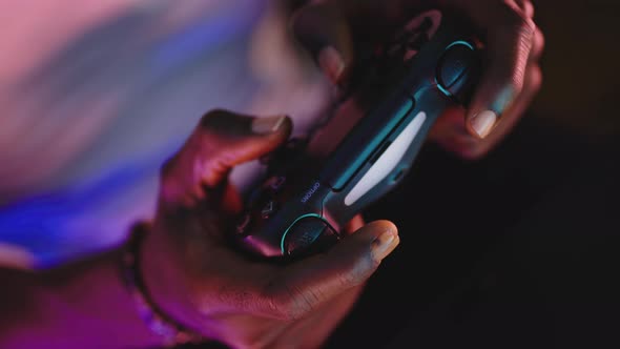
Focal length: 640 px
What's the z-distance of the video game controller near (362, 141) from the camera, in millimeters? 282 millimeters
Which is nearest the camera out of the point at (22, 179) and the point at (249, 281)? the point at (249, 281)
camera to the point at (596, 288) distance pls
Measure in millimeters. 387 millimeters
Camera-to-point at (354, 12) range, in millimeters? 383 millimeters
